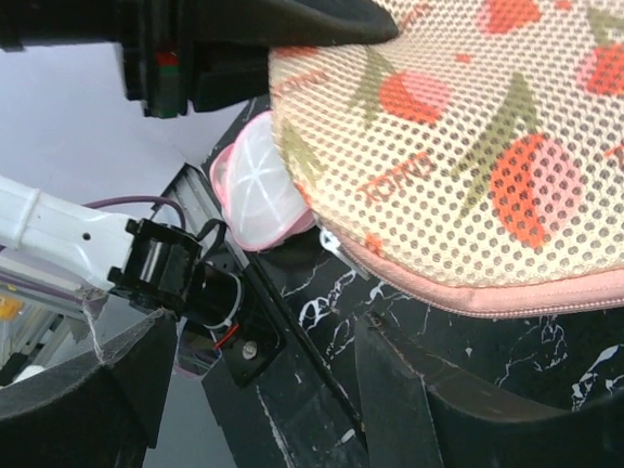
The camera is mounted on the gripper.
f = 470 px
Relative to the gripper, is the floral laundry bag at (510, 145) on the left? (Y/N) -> N
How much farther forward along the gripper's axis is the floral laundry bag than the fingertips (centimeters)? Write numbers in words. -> Two centimetres
